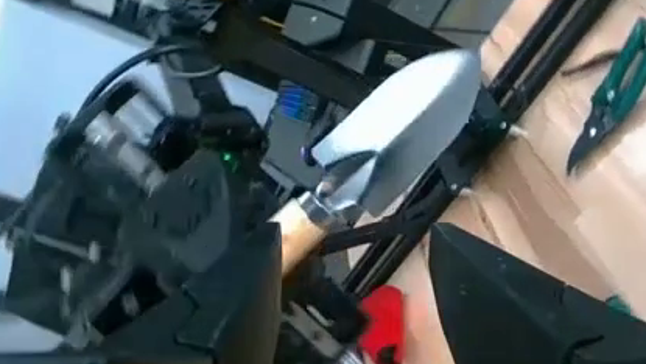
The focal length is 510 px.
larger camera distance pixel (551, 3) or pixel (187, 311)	Pixel (551, 3)
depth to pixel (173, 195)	228 millimetres
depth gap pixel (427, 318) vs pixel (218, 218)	474 millimetres
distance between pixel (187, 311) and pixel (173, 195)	168 millimetres
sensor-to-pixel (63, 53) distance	3438 millimetres
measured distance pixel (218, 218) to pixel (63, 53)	3794 millimetres
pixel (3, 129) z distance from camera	3406 millimetres
